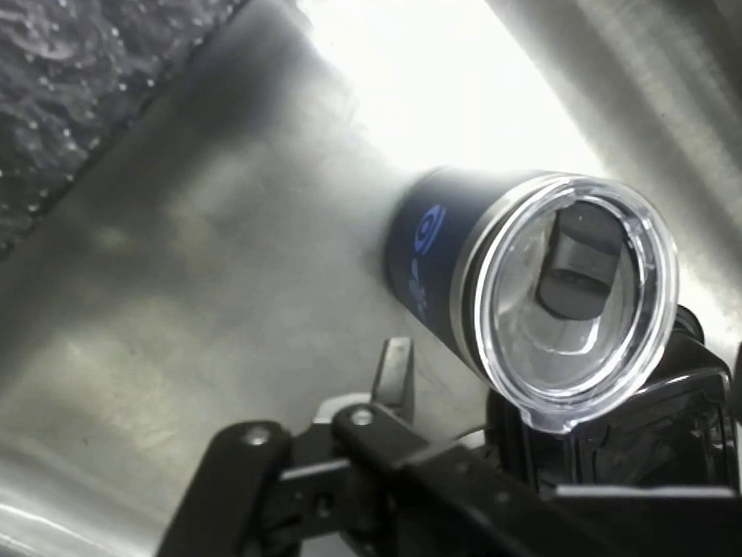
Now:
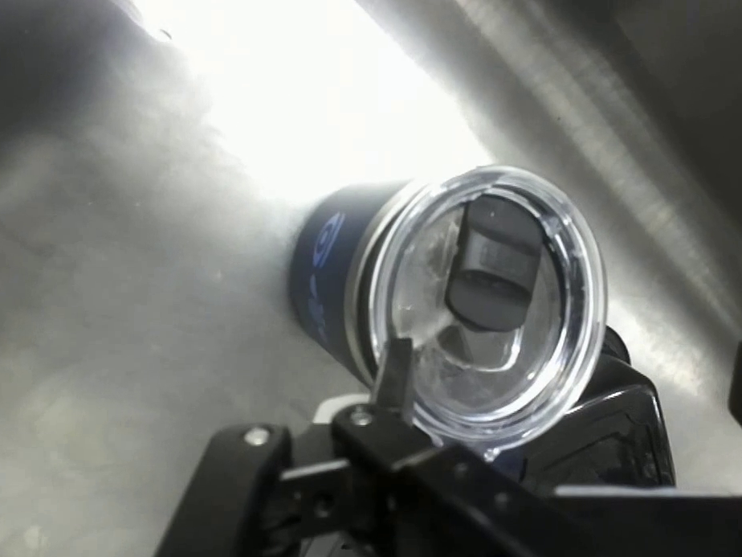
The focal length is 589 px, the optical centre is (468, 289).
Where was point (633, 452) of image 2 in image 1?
[701, 426]
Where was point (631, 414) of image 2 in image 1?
[704, 391]
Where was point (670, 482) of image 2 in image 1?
[732, 453]
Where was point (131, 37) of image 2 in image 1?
[301, 45]
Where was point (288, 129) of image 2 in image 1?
[423, 125]
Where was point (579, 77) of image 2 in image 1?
[686, 76]
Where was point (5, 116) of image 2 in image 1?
[202, 116]
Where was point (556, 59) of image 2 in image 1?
[666, 58]
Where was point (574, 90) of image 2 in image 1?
[680, 88]
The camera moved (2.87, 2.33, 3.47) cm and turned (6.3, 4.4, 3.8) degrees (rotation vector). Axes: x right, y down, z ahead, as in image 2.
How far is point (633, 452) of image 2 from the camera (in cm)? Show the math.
In image 1: (701, 426)
Lens distortion: small
With the camera's turn undone = (701, 426) rotated by (-6.3, -4.4, -3.8) degrees = (667, 477)
Parallax in x = 667 - 633 = 34 px
Pixels from centre = 667 - 468 = 199 px
Depth = (focal length * move right - pixels from centre * move ahead) / parallax = (589 * 2.87 - 199 * 3.47) / 34 = (1690.43 - 690.53) / 34 = 999.9 / 34 = 29.4 cm
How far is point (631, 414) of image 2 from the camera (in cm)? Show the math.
In image 1: (704, 391)
Lens distortion: small
With the camera's turn undone = (704, 391) rotated by (-6.3, -4.4, -3.8) degrees = (666, 441)
Parallax in x = 666 - 631 = 35 px
Pixels from centre = 666 - 468 = 198 px
Depth = (focal length * move right - pixels from centre * move ahead) / parallax = (589 * 2.87 - 198 * 3.47) / 35 = (1690.43 - 687.06) / 35 = 1003.37 / 35 = 28.7 cm
